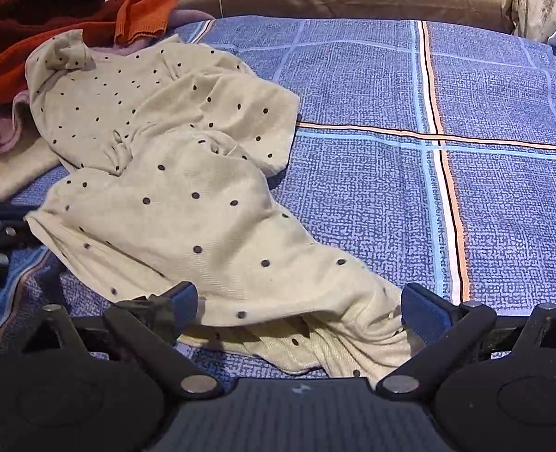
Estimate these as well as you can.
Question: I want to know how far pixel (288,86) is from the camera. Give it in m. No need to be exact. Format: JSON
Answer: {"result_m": 0.35}

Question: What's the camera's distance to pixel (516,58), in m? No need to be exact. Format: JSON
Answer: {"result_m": 0.33}

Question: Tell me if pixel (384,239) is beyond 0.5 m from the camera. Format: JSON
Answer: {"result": false}

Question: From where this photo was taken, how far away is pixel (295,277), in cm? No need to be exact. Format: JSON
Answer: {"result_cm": 17}

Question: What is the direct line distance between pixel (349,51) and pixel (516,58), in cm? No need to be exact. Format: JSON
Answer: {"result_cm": 23}

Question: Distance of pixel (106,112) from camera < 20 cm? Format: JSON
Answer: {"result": false}

